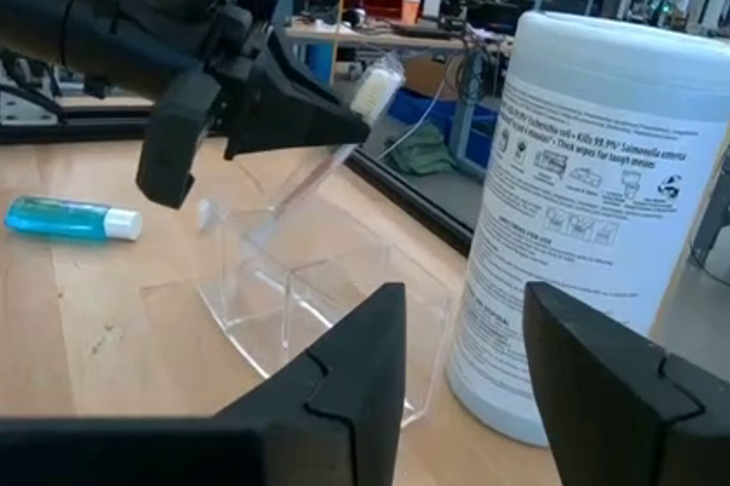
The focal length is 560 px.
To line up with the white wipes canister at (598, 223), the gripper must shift right.
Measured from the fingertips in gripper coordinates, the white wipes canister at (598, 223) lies 72 mm right, 36 mm down and 131 mm forward.
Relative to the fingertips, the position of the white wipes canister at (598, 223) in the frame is higher.
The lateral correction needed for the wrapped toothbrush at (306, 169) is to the left.
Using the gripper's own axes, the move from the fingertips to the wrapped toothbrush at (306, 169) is 79 mm left, 52 mm down and 264 mm forward.
